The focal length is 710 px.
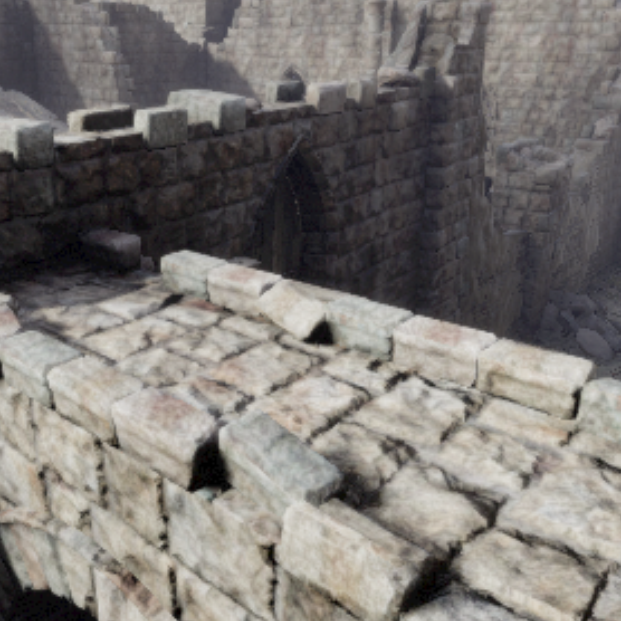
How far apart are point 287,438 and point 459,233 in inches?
414

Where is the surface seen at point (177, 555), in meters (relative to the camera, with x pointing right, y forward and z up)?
(-0.67, 3.49, -1.21)

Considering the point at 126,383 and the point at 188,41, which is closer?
the point at 126,383

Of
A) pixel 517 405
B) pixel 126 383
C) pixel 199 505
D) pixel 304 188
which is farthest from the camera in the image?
pixel 304 188

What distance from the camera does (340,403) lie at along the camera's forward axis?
408cm

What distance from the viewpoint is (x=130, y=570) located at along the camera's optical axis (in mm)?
3842

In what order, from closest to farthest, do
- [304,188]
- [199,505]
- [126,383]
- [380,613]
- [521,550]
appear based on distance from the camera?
[380,613] < [521,550] < [199,505] < [126,383] < [304,188]

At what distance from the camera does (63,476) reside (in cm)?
405

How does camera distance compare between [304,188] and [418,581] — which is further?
[304,188]

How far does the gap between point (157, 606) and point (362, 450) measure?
137 cm

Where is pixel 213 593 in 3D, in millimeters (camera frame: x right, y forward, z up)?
(-474, 3376, -1345)

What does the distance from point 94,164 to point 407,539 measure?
15.9ft

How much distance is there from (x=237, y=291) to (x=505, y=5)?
24083mm

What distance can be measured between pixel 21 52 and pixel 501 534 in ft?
92.5

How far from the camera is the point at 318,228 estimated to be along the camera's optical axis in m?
10.2

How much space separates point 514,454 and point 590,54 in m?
24.4

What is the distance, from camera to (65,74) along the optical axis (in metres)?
25.6

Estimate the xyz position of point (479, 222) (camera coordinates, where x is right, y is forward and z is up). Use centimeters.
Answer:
(329, 1456, 176)

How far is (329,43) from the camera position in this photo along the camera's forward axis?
98.3ft

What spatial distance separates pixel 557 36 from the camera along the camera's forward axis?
82.3 ft

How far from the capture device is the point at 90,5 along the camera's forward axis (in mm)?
24352

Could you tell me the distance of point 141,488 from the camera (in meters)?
3.53

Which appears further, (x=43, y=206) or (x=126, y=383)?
(x=43, y=206)
